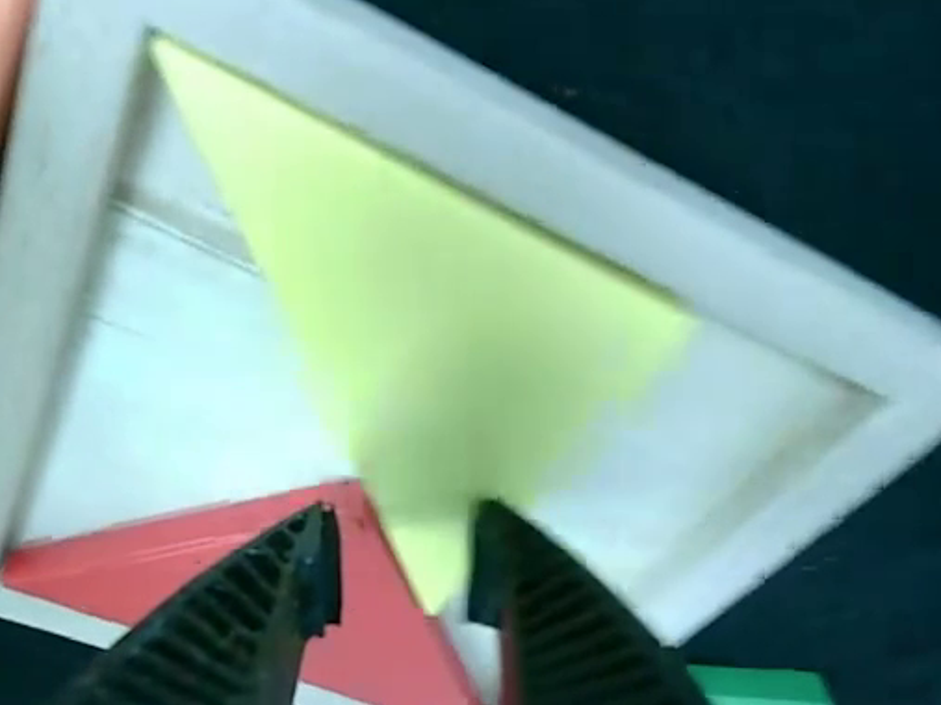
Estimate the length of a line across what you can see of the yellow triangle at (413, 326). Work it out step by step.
Real size ≈ 7.3 cm
Edge pixels: (178, 107), (555, 459)
Apparent size = √((555 − 178)² + (459 − 107)²) = 516 px
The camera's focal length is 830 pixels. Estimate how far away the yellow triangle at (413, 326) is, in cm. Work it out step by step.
Depth = focal length × real size ÷ apparent size = 830 × 7.3 ÷ 516 = 11.7 cm
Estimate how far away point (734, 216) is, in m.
0.103
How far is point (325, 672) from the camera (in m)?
0.173
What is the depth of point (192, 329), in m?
0.122
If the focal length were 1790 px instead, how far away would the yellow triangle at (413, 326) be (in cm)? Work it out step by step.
Depth = focal length × real size ÷ apparent size = 1790 × 7.3 ÷ 516 = 25.3 cm
